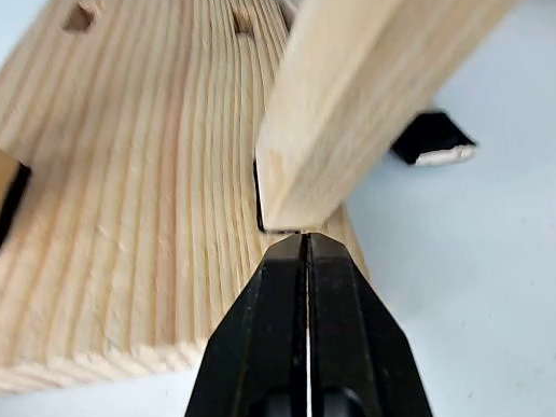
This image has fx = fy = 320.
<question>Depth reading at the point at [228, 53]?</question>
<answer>About 181 mm</answer>
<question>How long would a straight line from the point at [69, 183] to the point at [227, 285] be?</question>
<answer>About 73 mm</answer>
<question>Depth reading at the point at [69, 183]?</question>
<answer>About 129 mm</answer>
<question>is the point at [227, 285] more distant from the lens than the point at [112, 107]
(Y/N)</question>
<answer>N</answer>
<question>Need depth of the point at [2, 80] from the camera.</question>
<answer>About 160 mm</answer>
